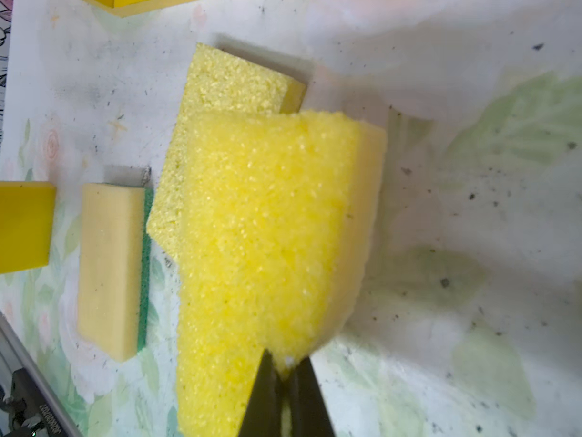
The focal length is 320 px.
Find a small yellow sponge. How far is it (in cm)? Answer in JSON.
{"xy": [3, 230], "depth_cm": 31.3}
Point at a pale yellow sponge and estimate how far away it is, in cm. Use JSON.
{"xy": [229, 83], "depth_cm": 17.6}
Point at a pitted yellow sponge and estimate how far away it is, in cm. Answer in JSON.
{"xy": [282, 176], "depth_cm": 9.3}
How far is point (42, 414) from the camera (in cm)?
33.1
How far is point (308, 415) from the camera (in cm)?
6.5
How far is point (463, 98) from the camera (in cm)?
12.4
